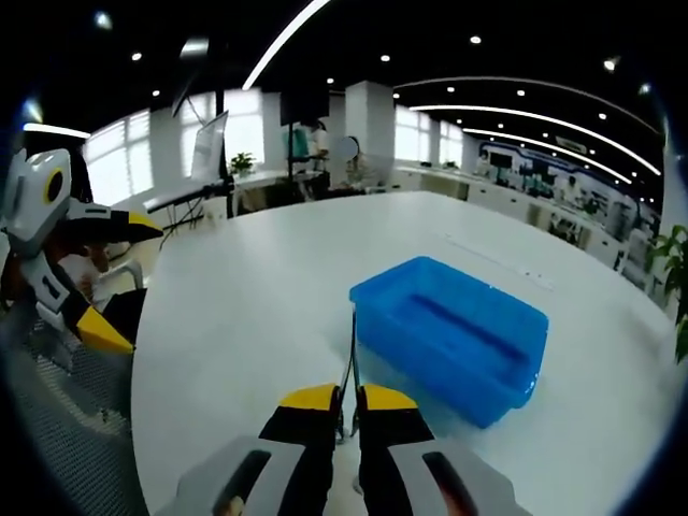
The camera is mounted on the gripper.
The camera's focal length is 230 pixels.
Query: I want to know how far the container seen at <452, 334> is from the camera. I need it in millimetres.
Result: 214 mm
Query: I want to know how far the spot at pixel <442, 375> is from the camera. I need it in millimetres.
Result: 143 mm
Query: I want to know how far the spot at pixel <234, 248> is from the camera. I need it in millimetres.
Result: 413 mm
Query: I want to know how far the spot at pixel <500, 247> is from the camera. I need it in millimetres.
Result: 434 mm
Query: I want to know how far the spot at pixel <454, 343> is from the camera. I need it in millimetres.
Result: 203 mm
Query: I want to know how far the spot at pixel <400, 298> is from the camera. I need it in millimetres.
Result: 248 mm
